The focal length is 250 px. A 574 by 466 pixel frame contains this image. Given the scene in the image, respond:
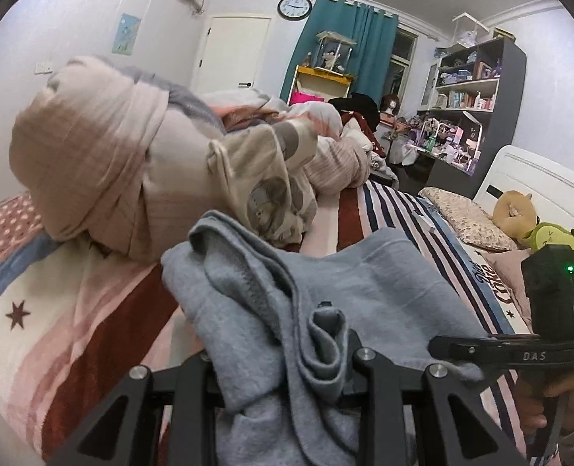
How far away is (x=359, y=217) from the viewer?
75.9 cm

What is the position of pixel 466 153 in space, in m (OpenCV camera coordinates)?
(1.420, -0.650, 1.480)

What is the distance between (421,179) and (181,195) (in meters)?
1.632

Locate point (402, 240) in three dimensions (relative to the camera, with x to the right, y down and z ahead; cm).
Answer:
(11.7, 0.7, 22.8)

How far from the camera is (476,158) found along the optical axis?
4.241ft

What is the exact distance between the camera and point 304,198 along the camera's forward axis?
455 mm

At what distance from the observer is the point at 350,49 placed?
6.847ft

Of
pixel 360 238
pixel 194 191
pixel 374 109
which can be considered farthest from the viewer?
pixel 374 109

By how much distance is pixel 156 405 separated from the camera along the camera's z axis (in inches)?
2.26

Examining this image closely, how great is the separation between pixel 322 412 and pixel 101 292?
32.2 centimetres

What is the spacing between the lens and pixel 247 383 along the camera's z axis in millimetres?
68

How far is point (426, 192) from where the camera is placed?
1333 millimetres

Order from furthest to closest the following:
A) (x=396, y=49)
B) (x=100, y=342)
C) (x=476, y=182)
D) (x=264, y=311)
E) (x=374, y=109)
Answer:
1. (x=396, y=49)
2. (x=374, y=109)
3. (x=476, y=182)
4. (x=100, y=342)
5. (x=264, y=311)

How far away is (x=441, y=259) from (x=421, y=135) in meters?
2.033

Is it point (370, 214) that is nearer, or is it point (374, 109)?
point (370, 214)

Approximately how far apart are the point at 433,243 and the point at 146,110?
869 mm

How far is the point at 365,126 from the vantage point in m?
1.860

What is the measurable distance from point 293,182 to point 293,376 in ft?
1.185

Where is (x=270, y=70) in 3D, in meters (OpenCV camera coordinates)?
(-0.200, -1.994, 2.513)

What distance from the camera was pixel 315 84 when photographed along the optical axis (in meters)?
2.418

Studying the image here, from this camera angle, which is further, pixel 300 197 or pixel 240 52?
pixel 240 52

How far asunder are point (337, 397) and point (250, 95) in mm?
692
